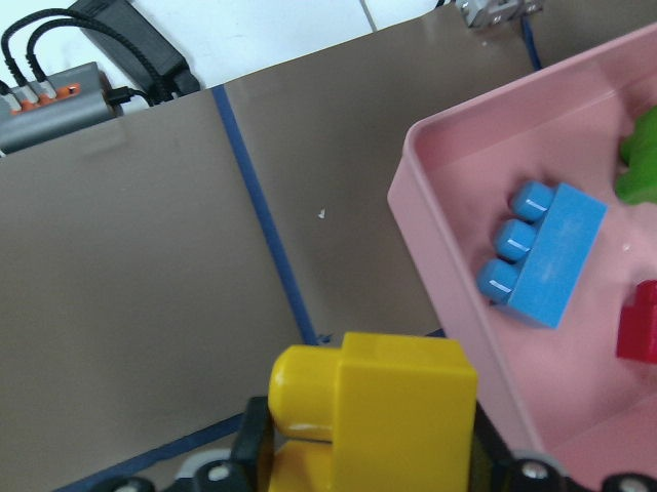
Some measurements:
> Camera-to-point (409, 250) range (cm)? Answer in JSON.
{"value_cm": 35.5}
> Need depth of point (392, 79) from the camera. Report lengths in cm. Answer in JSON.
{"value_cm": 37.7}
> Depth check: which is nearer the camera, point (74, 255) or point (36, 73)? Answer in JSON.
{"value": "point (74, 255)"}
